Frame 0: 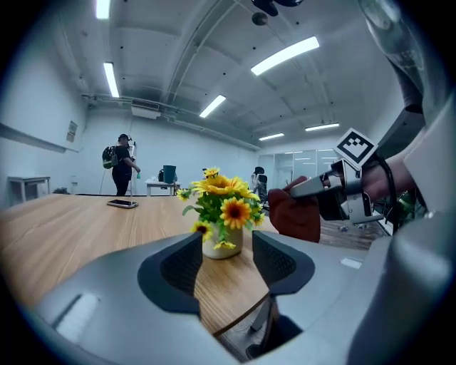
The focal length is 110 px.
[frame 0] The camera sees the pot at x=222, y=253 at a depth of 0.19m.
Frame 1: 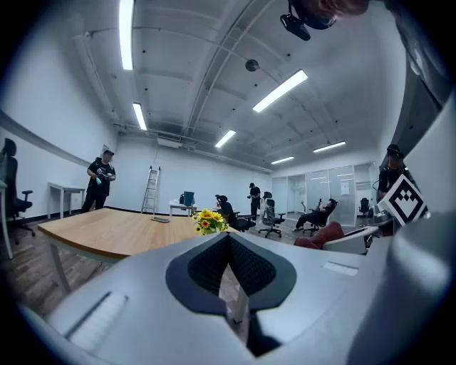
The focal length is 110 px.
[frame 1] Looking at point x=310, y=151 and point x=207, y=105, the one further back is point x=310, y=151.
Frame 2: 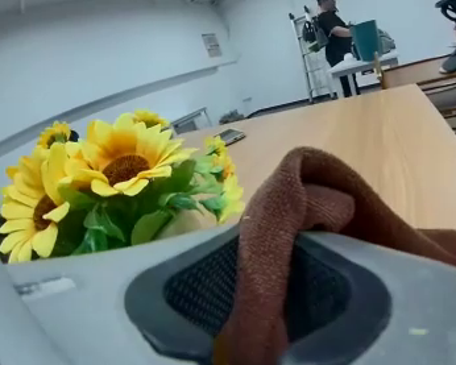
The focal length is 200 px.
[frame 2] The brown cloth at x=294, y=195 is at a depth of 0.09m.
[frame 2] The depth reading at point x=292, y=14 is 2.81m.
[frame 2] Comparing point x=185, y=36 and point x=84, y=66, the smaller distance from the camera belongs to point x=84, y=66.
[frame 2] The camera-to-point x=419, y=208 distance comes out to 0.15m.
